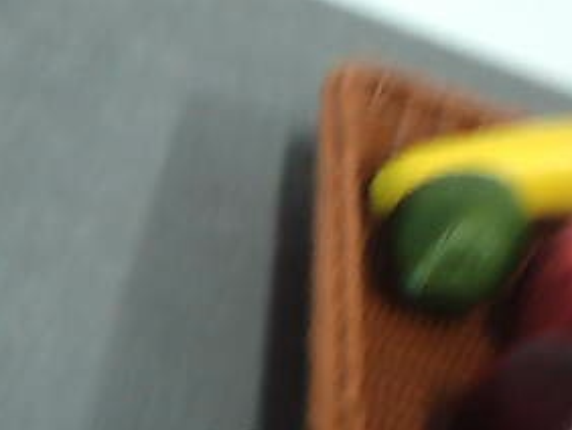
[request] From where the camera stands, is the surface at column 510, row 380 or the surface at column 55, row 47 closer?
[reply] The surface at column 510, row 380.
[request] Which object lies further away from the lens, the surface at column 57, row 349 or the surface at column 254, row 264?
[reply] The surface at column 254, row 264.
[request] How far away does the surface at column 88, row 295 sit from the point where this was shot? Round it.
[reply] 35 centimeters.
